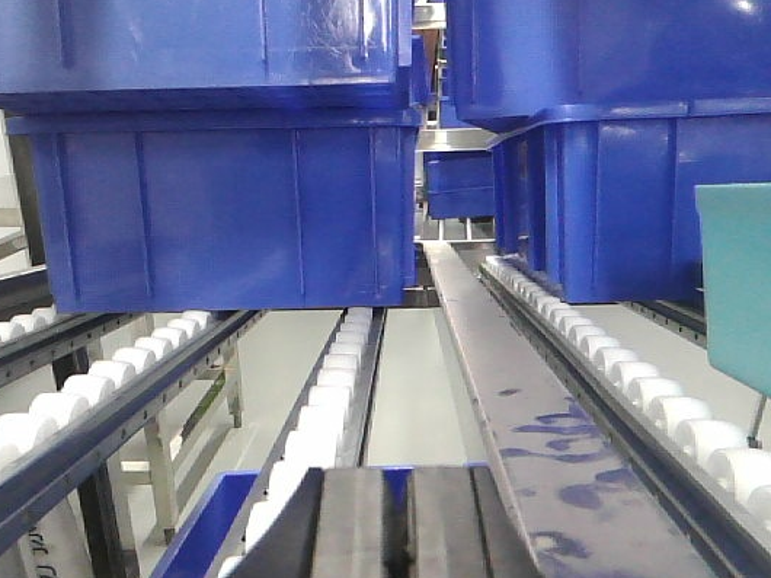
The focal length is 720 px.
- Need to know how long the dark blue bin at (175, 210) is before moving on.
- Around 32.3 centimetres
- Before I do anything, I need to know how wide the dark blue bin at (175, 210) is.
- Around 17.2 centimetres
